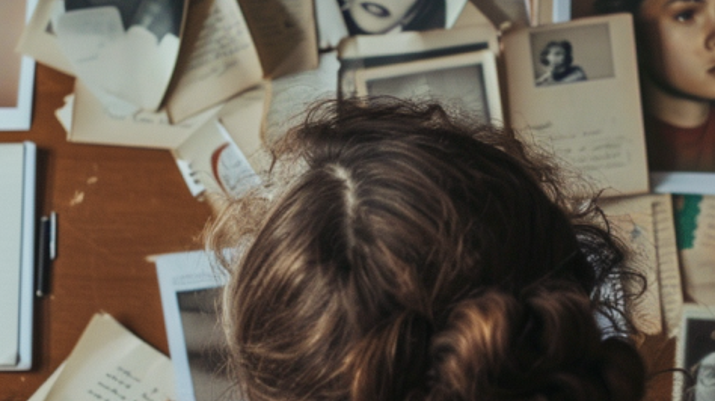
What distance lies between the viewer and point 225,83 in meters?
0.97

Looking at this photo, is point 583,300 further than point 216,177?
No

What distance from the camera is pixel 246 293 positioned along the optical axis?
0.57m

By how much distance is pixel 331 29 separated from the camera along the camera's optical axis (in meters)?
0.98

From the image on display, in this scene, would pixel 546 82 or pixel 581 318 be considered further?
pixel 546 82

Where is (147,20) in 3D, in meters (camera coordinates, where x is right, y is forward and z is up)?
(-0.19, 0.97, 0.17)

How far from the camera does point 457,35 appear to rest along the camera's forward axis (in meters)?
0.96

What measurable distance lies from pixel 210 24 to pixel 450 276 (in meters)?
0.54

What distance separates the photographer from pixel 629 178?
0.93m

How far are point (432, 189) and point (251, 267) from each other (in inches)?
4.3

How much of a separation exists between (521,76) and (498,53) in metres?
0.03

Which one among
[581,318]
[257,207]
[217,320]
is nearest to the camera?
[581,318]

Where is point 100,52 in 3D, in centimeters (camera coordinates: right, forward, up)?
(-23, 97, 14)

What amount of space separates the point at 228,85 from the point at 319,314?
19.1 inches

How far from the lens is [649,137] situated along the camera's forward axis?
942 mm

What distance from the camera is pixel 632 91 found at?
0.94 meters

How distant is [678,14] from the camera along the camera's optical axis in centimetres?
95

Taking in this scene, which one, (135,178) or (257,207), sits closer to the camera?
(257,207)

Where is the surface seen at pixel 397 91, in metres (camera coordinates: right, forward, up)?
(0.04, 0.95, 0.10)

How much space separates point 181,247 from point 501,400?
0.52m

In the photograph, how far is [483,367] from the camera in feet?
1.55

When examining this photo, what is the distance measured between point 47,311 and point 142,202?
0.40ft

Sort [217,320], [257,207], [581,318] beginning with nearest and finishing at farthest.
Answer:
[581,318] < [257,207] < [217,320]
